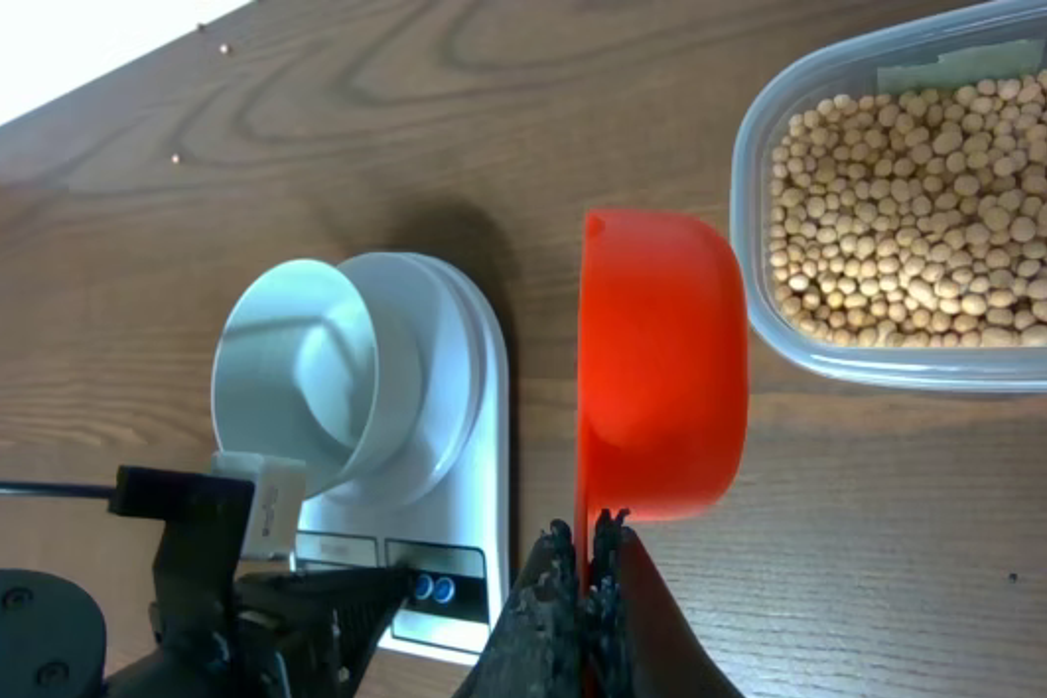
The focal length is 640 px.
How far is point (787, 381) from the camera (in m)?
0.28
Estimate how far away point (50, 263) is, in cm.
61.2
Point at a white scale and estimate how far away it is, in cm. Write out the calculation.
Position in the image: (418, 515)
Edges: (387, 647), (449, 264)
Apparent size = √((449 − 387)² + (647 − 264)²) = 388 px
True size ≈ 21.4 cm
Depth = focal length × true size / apparent size = 640 × 21.4 / 388 = 35.3 cm
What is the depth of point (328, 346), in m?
0.36
